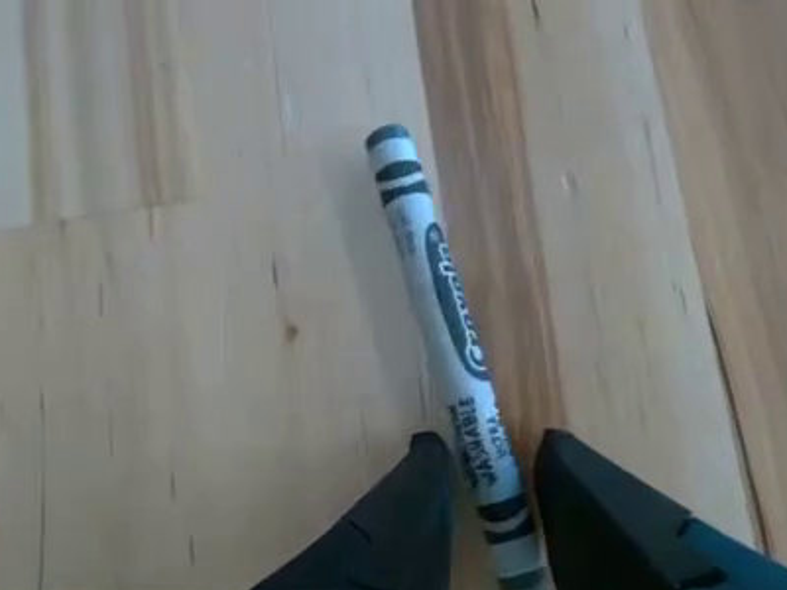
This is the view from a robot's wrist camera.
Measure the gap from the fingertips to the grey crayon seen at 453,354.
roughly 2.1 centimeters

